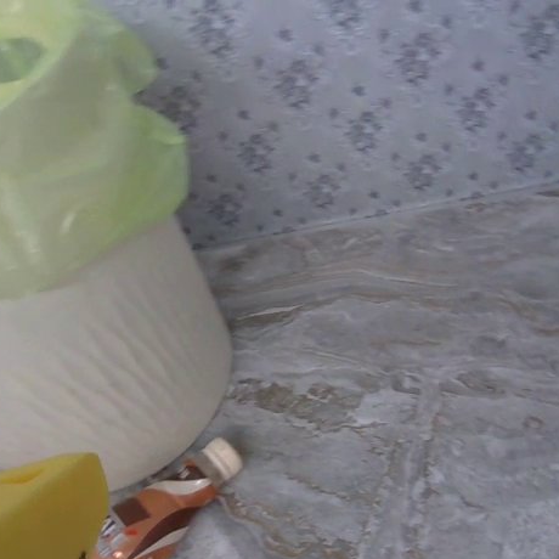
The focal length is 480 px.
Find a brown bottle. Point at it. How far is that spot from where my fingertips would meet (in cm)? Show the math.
Where the fingertips would meet: pixel (338, 471), depth: about 9.3 cm
Brown bottle: pixel (157, 523), depth: about 32.6 cm
Ahead = object depth - fingertip depth = 32.6 - 9.3 = 23.3 cm
Right of the fingertips: about -12.3 cm
Down from the fingertips: about 12.4 cm
Total distance = sqrt(ahead^2 + right^2 + down^2) = sqrt(23.3^2 + (-12.3)^2 + 12.4^2) = 29.1 cm
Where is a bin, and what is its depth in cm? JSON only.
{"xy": [78, 353], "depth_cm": 27.4}
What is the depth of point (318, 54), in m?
0.431
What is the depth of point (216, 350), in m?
0.417
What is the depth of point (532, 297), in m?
0.444
